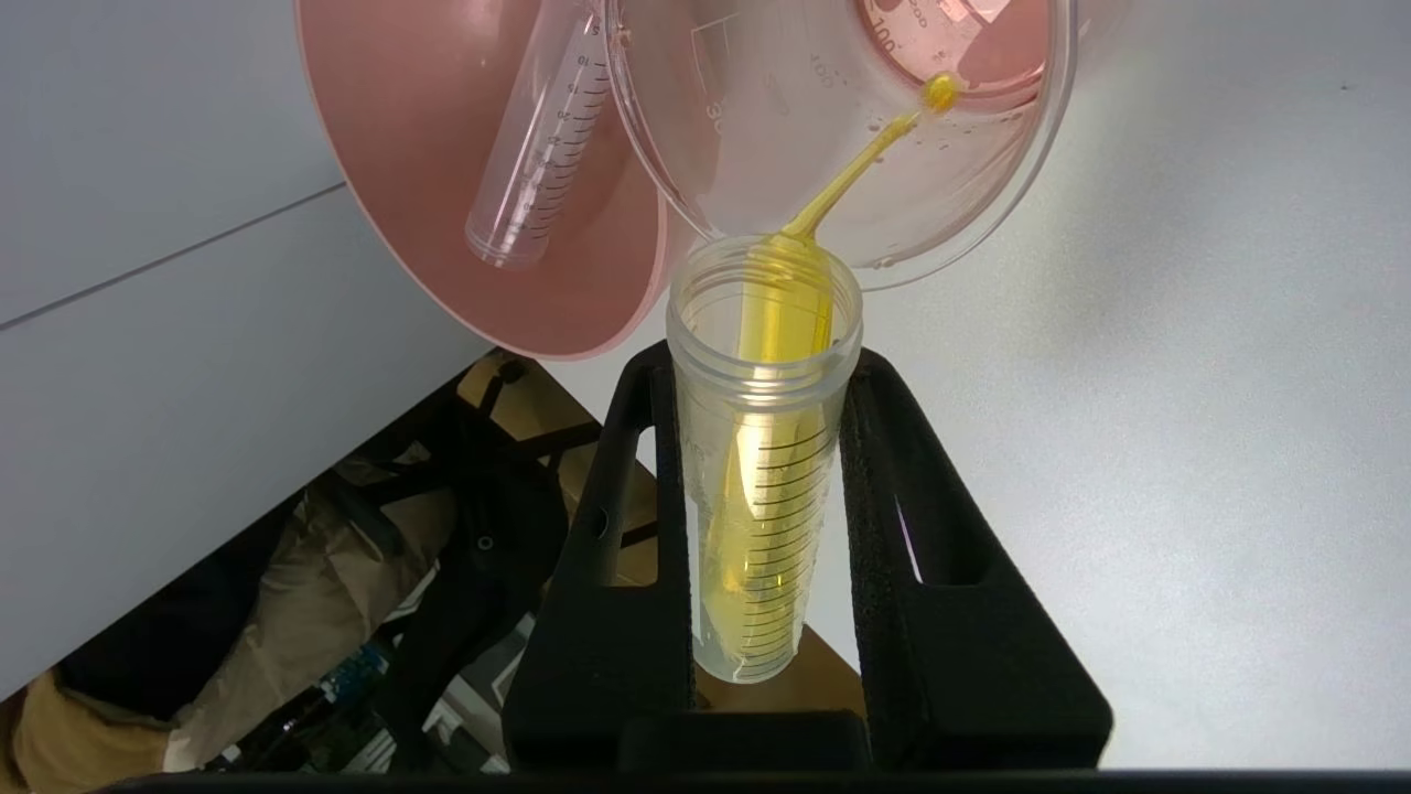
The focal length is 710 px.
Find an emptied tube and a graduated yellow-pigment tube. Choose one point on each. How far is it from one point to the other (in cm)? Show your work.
Emptied tube: at (540, 145), depth: about 24.1 cm
Graduated yellow-pigment tube: at (766, 463), depth: about 11.7 cm
Offset across the image: about 11.5 cm
Depth offset = 24.1 - 11.7 = 12.4 cm
Straight-line distance = sqrt(offset across the image^2 + depth offset^2) = sqrt(11.5^2 + 12.4^2) = 16.9 cm
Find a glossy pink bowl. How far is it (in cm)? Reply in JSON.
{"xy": [441, 222], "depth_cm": 27.8}
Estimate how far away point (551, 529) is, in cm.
116.9
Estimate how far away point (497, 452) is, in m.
1.154
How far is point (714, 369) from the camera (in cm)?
10.7
